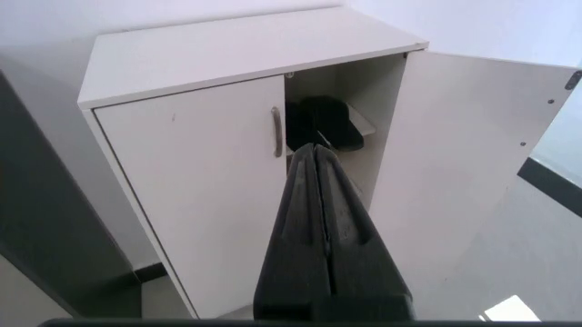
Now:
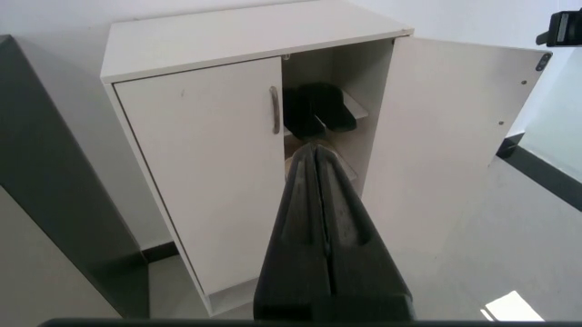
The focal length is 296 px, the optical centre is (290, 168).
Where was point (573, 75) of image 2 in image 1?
out of view
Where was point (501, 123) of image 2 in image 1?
[523, 144]
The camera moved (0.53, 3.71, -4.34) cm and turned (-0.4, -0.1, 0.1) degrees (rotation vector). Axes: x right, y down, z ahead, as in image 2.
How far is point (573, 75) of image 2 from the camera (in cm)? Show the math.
Same point in image 1: out of view, so can't triangulate
Estimated depth ~ 108.0 cm
